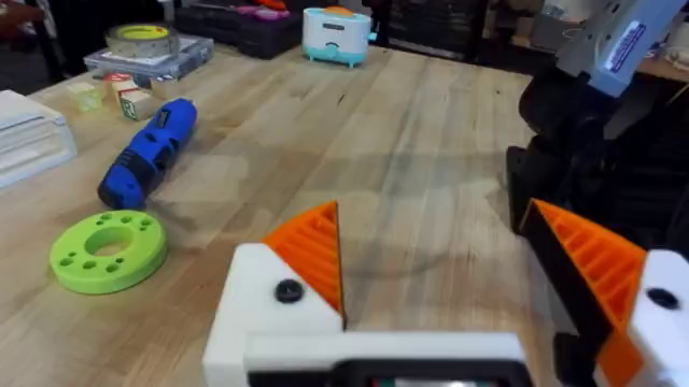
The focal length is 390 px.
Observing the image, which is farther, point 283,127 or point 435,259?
point 283,127

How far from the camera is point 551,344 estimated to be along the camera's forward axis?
326 millimetres

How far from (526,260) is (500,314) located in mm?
87

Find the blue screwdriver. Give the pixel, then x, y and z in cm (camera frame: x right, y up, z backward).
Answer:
(151, 151), at (-20.8, 5.1, -42.9)

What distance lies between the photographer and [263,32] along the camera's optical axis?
29.84 inches

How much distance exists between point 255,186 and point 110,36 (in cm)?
42.1

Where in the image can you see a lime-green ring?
(108,249)

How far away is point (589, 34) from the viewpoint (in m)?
0.385

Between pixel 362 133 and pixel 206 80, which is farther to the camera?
pixel 206 80

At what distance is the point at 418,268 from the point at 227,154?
11.12 inches

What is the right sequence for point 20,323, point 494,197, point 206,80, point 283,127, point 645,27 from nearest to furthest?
point 20,323 → point 645,27 → point 494,197 → point 283,127 → point 206,80

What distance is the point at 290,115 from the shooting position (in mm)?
611

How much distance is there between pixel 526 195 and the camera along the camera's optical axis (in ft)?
1.552

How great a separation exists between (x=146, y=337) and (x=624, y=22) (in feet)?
1.590

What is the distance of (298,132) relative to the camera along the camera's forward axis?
570 mm

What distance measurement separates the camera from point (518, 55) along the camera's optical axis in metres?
1.821

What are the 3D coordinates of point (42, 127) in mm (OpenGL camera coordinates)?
(-336, 79, -441)

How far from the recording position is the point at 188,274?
34.5 cm

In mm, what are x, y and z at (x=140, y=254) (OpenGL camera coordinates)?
(-171, -48, -333)
